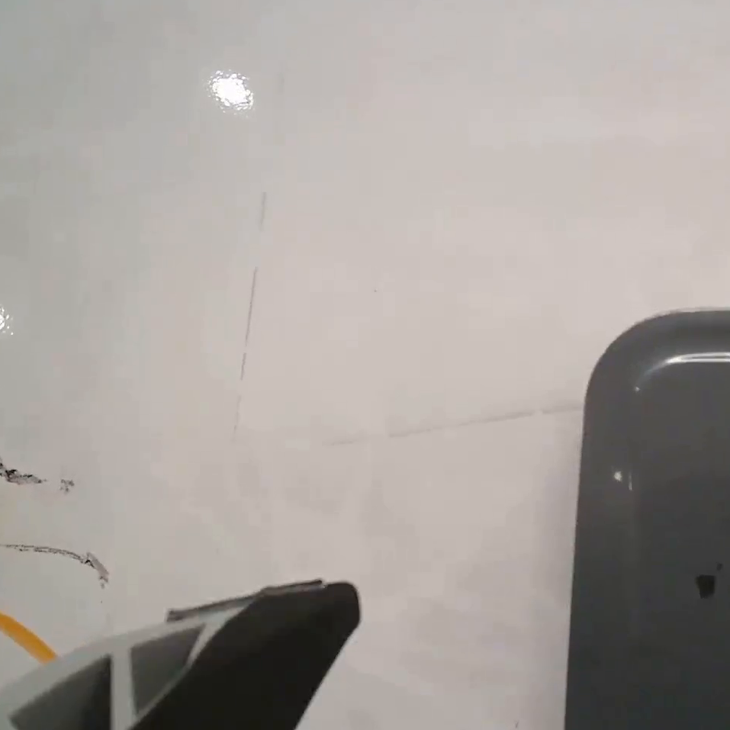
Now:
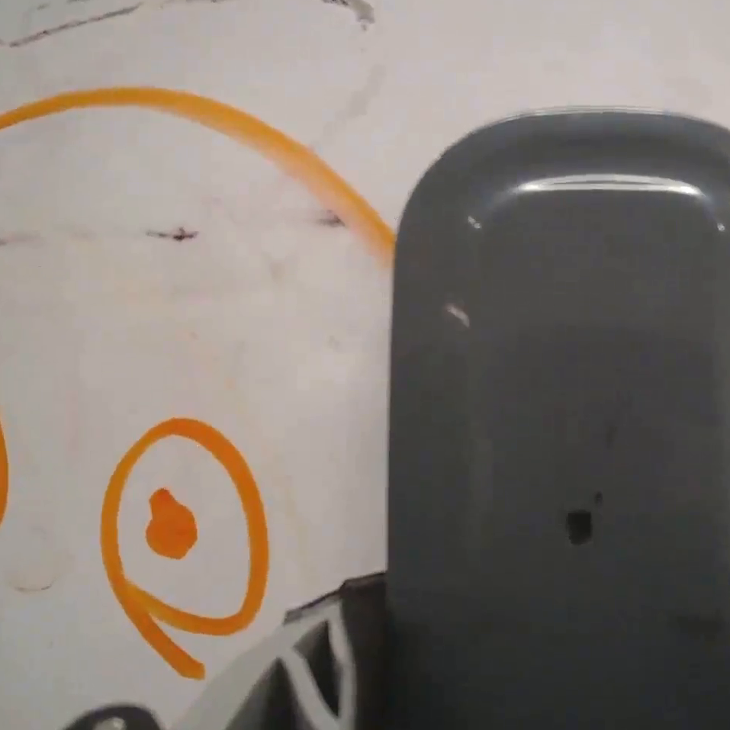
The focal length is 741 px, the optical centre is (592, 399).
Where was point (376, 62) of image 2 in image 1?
[110, 611]
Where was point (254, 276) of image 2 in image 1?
out of view
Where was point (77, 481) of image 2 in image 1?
out of view
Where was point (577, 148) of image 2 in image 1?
hidden
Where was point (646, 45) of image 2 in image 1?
hidden
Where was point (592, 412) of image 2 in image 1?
moved
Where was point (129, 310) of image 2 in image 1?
out of view
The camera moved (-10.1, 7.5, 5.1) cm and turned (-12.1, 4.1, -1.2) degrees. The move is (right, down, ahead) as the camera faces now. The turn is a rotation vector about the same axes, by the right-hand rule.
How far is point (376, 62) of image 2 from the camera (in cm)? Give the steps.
Same point in image 1: (110, 611)
Lens distortion: too large to triangulate
Depth by eye ≈ 12.8 cm
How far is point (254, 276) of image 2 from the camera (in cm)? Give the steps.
Same point in image 1: out of view, so can't triangulate
Depth by eye ≈ 12.8 cm
